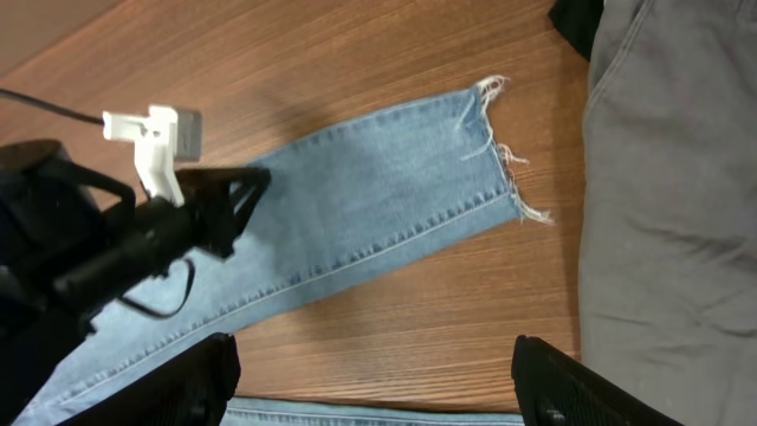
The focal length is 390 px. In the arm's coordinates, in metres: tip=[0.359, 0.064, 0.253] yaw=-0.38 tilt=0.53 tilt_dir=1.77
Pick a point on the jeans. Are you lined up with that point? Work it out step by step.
Jeans: pixel (393, 185)
Going straight down, the gripper lands at: (466, 254)
Offset right in the image ≈ -0.068 m
Offset up in the image ≈ 0.063 m
Image right, in the arm's axes = (cos(yaw), sin(yaw)) = (cos(-0.38), sin(-0.38)) = (0.929, -0.371)
Image up, in the arm's axes = (-sin(yaw), cos(yaw)) = (0.371, 0.929)
Move = offset right × image right + offset up × image up = -0.068 × (0.929, -0.371) + 0.063 × (0.371, 0.929) = (-0.040, 0.084) m
New position = tip + move = (0.359, 0.064) + (-0.040, 0.084) = (0.319, 0.148) m
Distance to move = √((-0.040)² + 0.084²) = 0.093 m
Lined up (within 0.02 m)? 0.093 ≥ 0.02, so no
